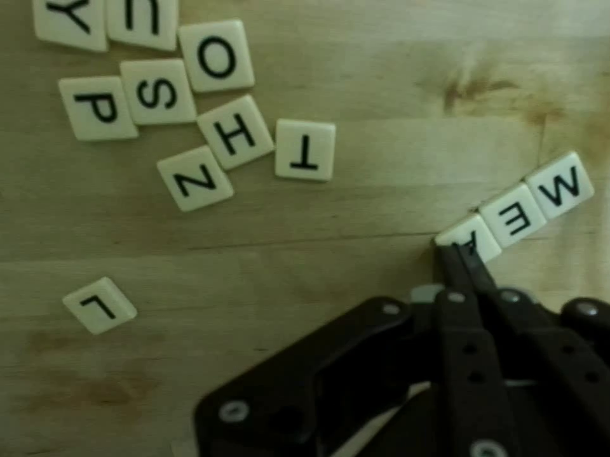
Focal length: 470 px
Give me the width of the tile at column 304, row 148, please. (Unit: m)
0.018 m
